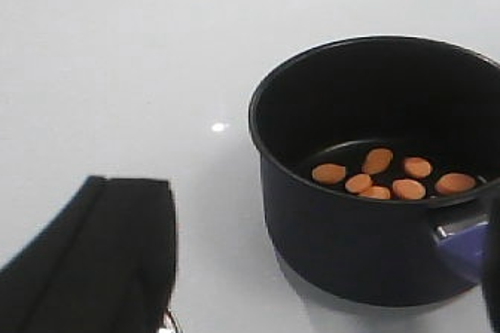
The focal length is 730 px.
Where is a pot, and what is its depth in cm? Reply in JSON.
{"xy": [433, 100], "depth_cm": 49.8}
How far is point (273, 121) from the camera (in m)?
0.462
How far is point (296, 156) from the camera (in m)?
0.501
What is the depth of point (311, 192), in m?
0.368
